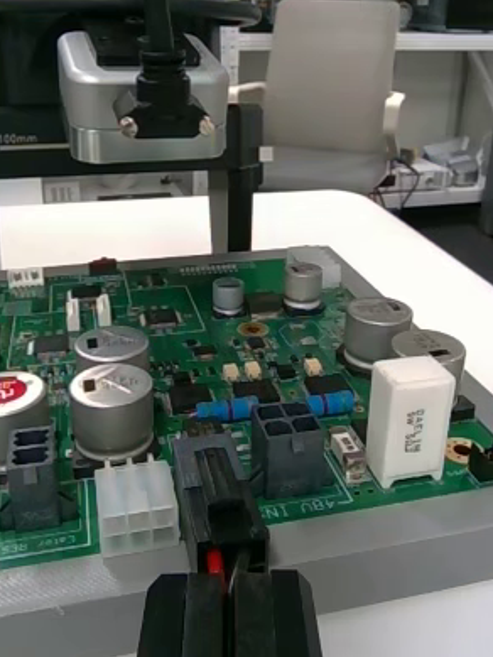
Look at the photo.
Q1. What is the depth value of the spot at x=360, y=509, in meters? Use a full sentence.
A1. Relative to the camera, the spot at x=360, y=509 sits at a depth of 0.13 meters.

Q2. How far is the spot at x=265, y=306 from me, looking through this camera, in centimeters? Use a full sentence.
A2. Along the camera's viewing axis, the spot at x=265, y=306 is 21 centimeters out.

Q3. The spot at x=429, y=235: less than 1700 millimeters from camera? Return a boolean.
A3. false

